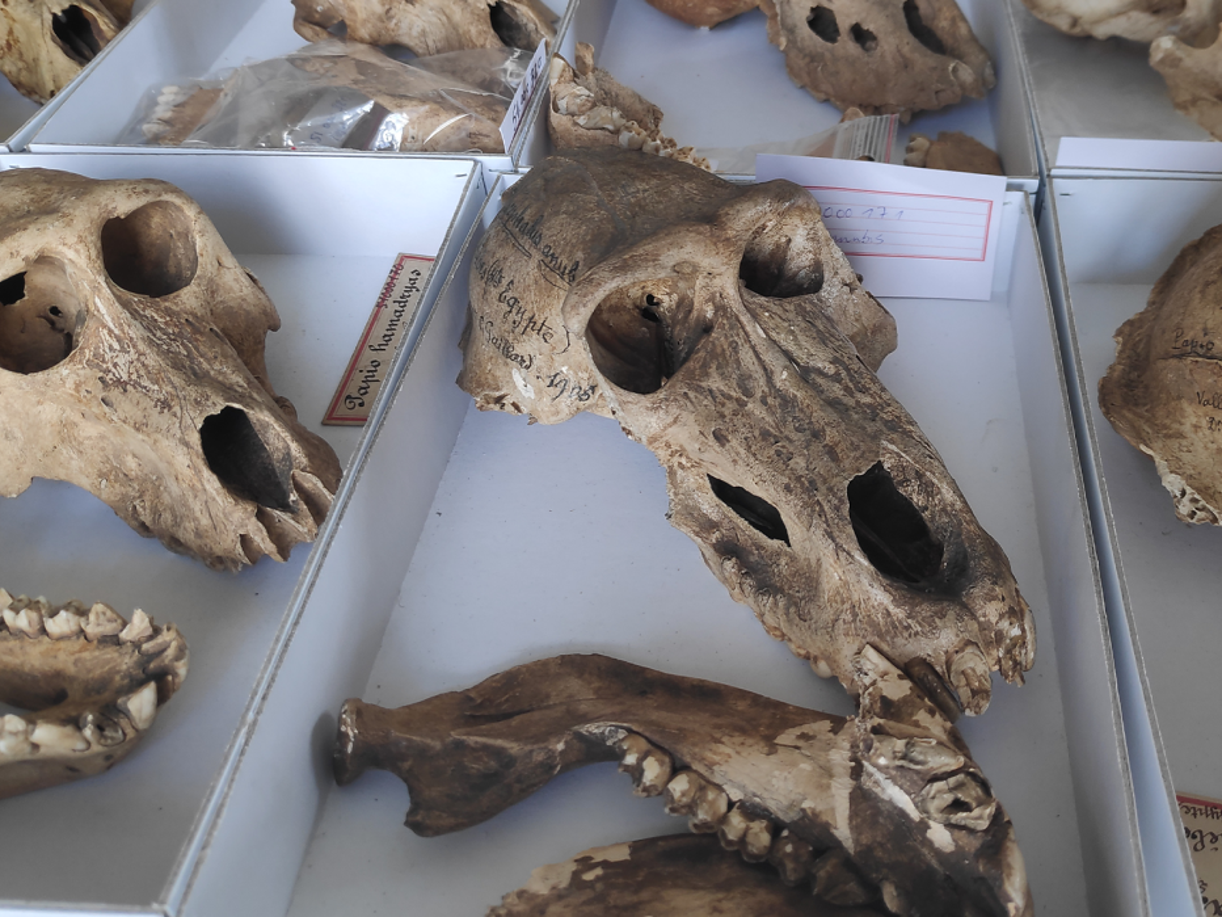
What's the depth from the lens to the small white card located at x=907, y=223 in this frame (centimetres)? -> In camera coordinates, the small white card located at x=907, y=223 has a depth of 38.9 centimetres.
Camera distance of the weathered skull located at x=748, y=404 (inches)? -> The distance between the lens and the weathered skull located at x=748, y=404 is 11.9 inches.
